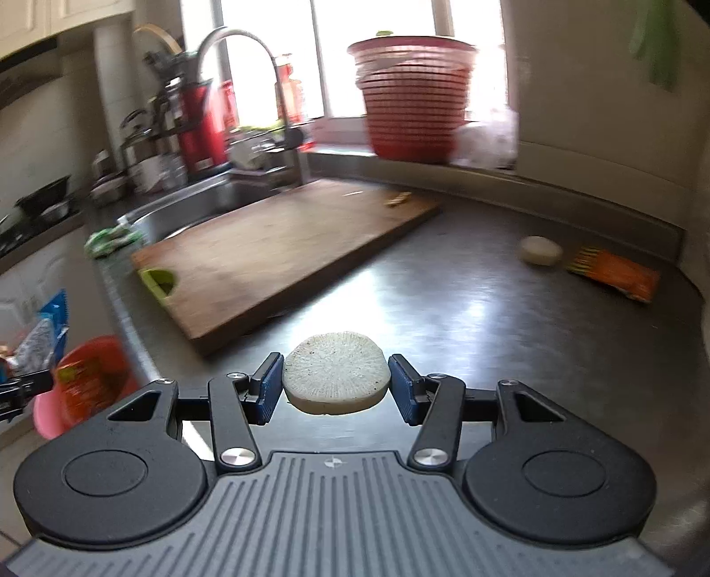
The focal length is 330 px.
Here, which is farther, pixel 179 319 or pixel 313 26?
pixel 313 26

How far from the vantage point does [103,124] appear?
119.1 centimetres

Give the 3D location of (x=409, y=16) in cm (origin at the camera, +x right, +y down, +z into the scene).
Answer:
(16.2, -58.5, 54.7)

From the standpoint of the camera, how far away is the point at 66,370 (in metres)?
0.386

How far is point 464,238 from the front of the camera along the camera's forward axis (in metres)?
0.384

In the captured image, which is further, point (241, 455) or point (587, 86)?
point (587, 86)

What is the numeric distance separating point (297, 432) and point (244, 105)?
1223 mm

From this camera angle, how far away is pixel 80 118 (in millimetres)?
1096

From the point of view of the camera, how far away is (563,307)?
254 millimetres

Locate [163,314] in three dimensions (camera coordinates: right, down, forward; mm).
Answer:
(-186, 37, 317)

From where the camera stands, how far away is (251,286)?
1.008ft

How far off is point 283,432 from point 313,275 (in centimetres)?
16.1

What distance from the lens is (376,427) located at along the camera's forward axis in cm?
18.8

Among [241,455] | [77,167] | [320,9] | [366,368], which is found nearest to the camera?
[241,455]

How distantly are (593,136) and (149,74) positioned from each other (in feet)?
4.941

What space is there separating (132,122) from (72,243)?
515 millimetres

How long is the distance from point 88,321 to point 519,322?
4.762 feet

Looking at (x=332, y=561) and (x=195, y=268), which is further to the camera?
(x=195, y=268)

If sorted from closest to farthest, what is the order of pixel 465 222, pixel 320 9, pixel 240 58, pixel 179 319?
pixel 179 319 → pixel 465 222 → pixel 320 9 → pixel 240 58

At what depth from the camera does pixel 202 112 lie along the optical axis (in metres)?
0.802

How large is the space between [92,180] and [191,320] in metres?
1.551

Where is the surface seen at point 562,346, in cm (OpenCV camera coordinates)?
(18.1, 5.4, 21.6)

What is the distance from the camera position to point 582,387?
180mm
